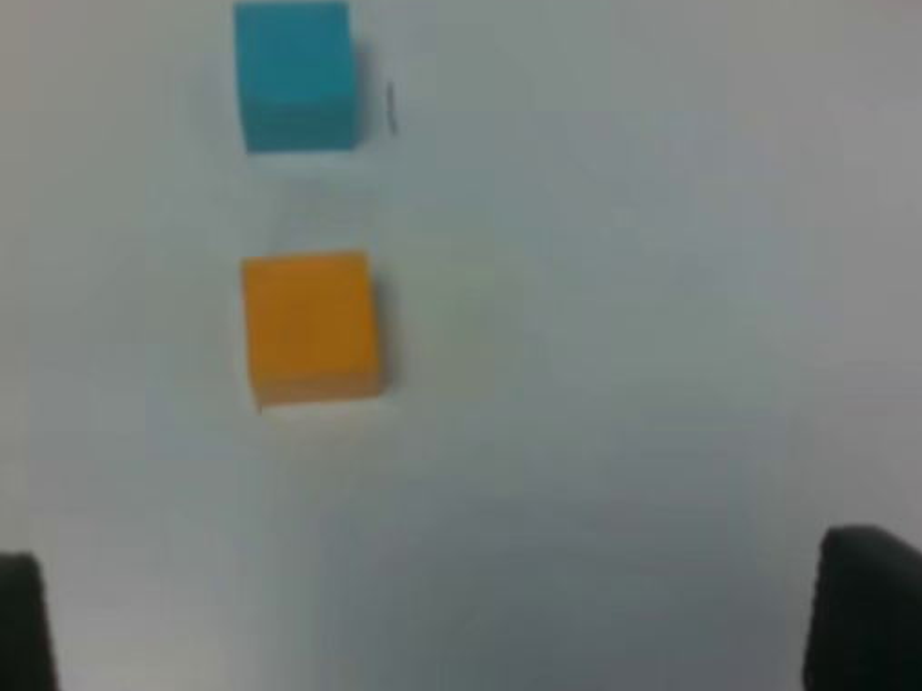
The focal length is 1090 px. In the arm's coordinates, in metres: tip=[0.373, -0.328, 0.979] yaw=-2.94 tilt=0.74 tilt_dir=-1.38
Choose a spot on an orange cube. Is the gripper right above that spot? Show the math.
Orange cube: at (310, 328)
Where the gripper would land: (385, 683)
Offset right in the image ≈ -0.024 m
Offset up in the image ≈ 0.104 m
Image right, in the arm's axes = (cos(yaw), sin(yaw)) = (cos(-2.94), sin(-2.94)) = (-0.980, -0.200)
Image up, in the arm's axes = (-sin(yaw), cos(yaw)) = (0.200, -0.980)
Move = offset right × image right + offset up × image up = -0.024 × (-0.980, -0.200) + 0.104 × (0.200, -0.980) = (0.044, -0.097) m
Target = tip + move = (0.373, -0.328) + (0.044, -0.097) = (0.417, -0.425) m
Length of the move = √(0.044² + (-0.097)²) = 0.107 m
Lined up (within 0.02 m)? 0.107 ≥ 0.02, so no
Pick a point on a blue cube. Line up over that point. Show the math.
Blue cube: at (291, 71)
Where the gripper would land: (385, 683)
Offset right in the image ≈ -0.031 m
Offset up in the image ≈ 0.195 m
Image right, in the arm's axes = (cos(yaw), sin(yaw)) = (cos(-2.94), sin(-2.94)) = (-0.980, -0.200)
Image up, in the arm's axes = (-sin(yaw), cos(yaw)) = (0.200, -0.980)
Move = offset right × image right + offset up × image up = -0.031 × (-0.980, -0.200) + 0.195 × (0.200, -0.980) = (0.069, -0.185) m
Target = tip + move = (0.373, -0.328) + (0.069, -0.185) = (0.442, -0.513) m
Length of the move = √(0.069² + (-0.185)²) = 0.197 m
Lined up already (within 0.02 m)? 0.197 ≥ 0.02, so no
